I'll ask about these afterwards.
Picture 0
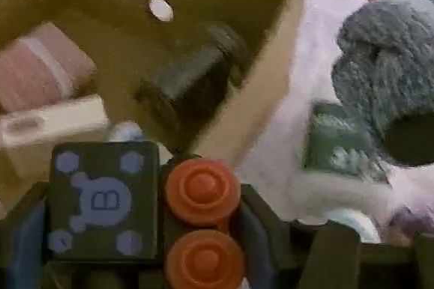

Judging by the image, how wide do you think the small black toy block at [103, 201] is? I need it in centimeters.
2.9
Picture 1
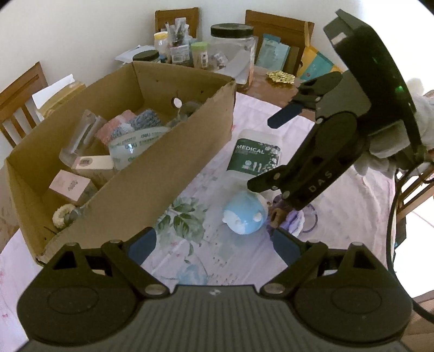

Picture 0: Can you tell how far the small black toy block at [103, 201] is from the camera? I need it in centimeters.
13.9
